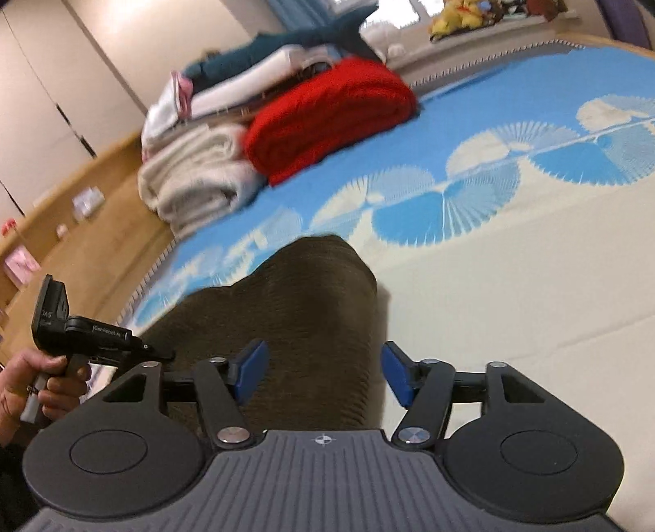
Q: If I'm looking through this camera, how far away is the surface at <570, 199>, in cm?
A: around 29.9 cm
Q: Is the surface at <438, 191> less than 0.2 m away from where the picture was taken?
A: no
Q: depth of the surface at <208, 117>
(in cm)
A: around 99.1 cm
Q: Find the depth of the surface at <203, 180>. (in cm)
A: around 103.2 cm
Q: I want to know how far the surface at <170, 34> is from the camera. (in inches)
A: around 41.6 in
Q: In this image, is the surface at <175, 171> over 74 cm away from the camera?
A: yes
